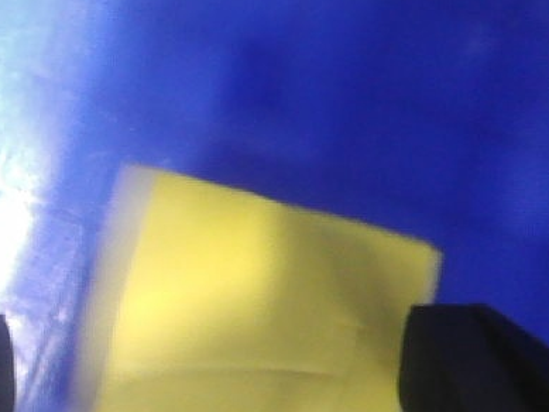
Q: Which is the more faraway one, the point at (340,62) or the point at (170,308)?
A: The point at (340,62)
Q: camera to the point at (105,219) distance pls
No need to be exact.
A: 18 cm
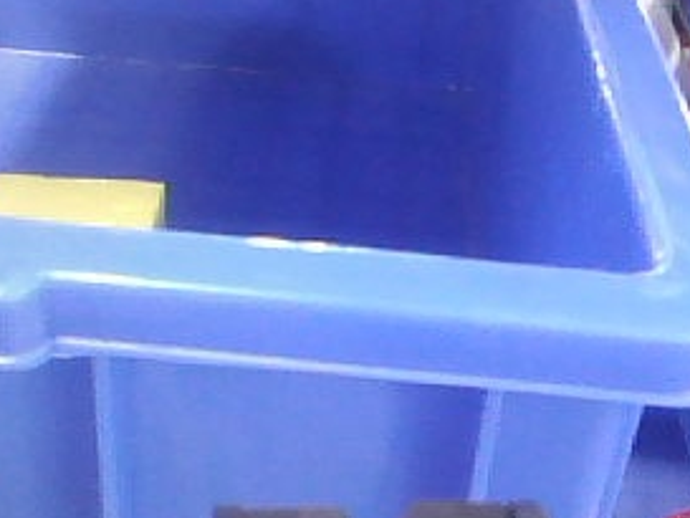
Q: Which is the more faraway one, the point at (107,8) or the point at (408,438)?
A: The point at (107,8)
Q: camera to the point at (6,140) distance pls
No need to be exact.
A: 58 cm
